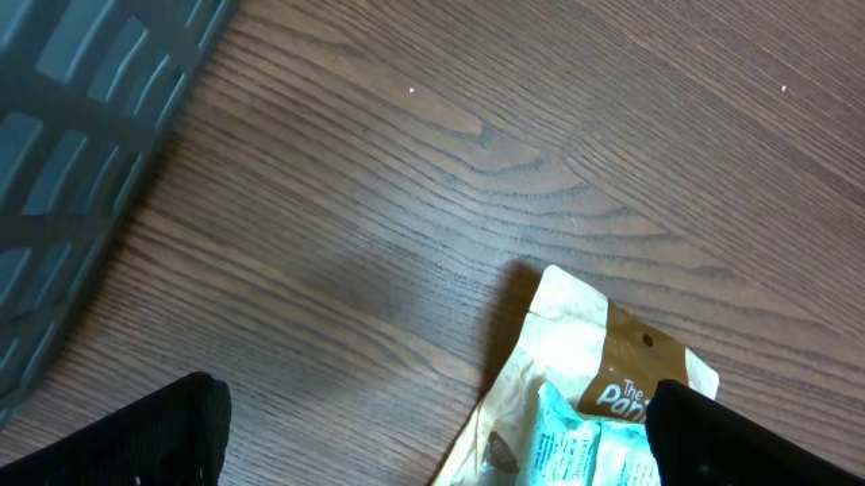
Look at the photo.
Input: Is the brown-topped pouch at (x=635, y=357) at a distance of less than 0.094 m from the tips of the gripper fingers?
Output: Nope.
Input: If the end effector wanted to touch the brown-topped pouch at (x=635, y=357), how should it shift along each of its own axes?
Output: 0.107 m to the right, 0.082 m down and 0.109 m forward.
